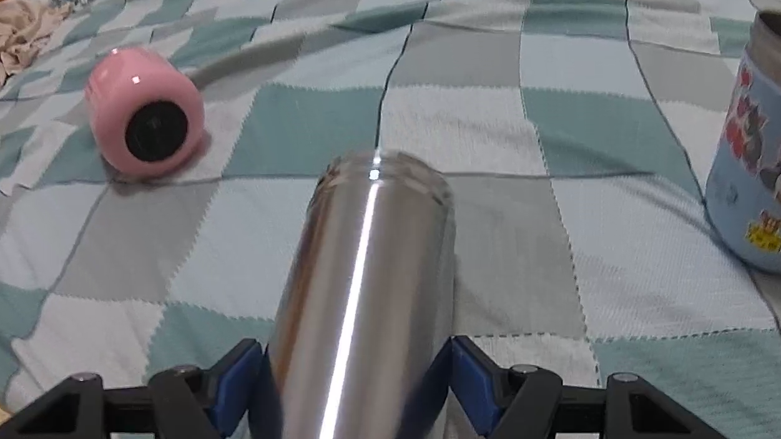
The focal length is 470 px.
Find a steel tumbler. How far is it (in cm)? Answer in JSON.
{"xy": [361, 317], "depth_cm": 12.1}
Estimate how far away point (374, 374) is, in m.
0.112
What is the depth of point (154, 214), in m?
0.282
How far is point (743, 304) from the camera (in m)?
0.160
